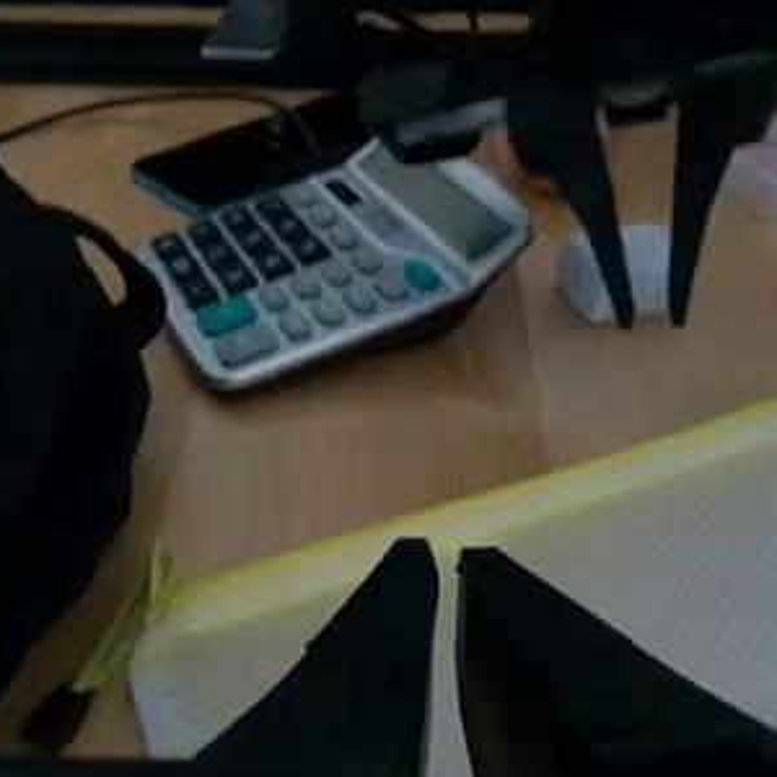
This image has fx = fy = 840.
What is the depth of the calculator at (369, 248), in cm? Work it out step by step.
Real size ≈ 15.0 cm
Endpoints: (170, 333), (506, 191)
Apparent size = √((506 - 170)² + (333 - 191)²) = 365 px
Distance from the camera = focal length · real size / apparent size = 840 · 15.0 / 365 = 34.5 cm
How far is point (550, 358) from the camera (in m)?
0.342
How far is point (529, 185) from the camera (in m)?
0.451
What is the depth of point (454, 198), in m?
0.358
